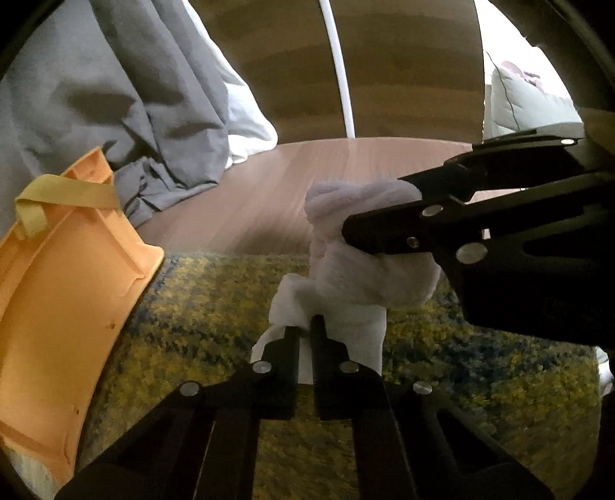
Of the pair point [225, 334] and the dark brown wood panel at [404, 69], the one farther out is the dark brown wood panel at [404, 69].
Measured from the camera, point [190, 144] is 31.0 cm away.
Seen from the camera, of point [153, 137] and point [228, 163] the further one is point [228, 163].
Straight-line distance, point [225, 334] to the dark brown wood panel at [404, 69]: 42.6 cm.
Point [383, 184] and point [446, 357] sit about 9.9 cm from each other.
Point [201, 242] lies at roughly 24.2 cm from the camera.
